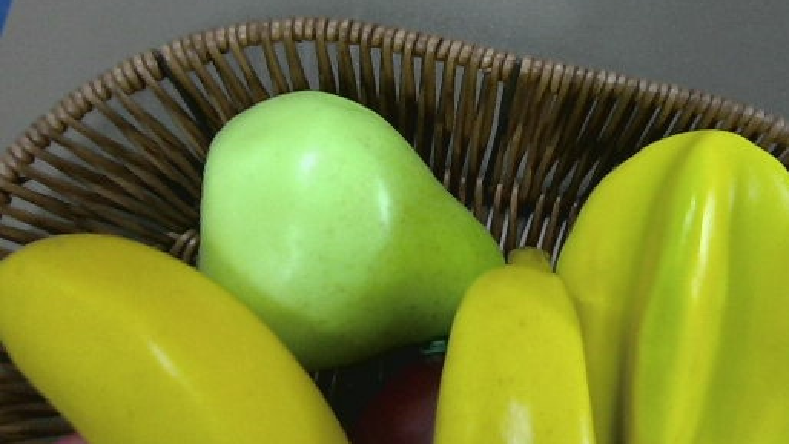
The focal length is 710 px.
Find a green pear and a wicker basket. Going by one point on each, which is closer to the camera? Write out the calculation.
Green pear: pixel (332, 229), depth ~ 17.1 cm
Wicker basket: pixel (519, 134), depth ~ 21.8 cm
Compare the depths: 17.1 < 21.8
Closer: green pear
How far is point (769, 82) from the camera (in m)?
0.249
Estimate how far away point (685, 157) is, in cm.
18.6
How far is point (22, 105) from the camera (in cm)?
24.2
